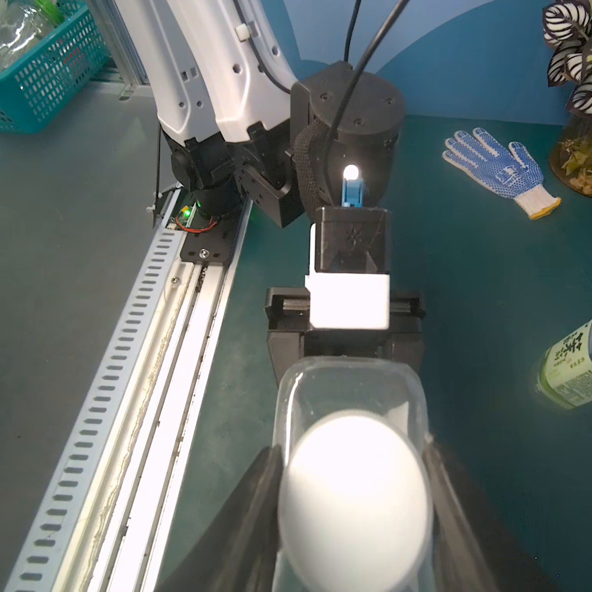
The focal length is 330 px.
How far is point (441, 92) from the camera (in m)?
0.664
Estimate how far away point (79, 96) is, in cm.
67.3
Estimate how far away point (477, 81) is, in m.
0.642
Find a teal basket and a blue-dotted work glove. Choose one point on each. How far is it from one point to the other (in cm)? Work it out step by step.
Teal basket: pixel (13, 101), depth ≈ 54.9 cm
Blue-dotted work glove: pixel (503, 169), depth ≈ 61.4 cm
Offset across the image ≈ 84.9 cm
Depth offset = 61.4 − 54.9 = 6.5 cm
Total distance = √(offset across the image² + depth offset²) = √(84.9² + 6.5²) = 85.1 cm
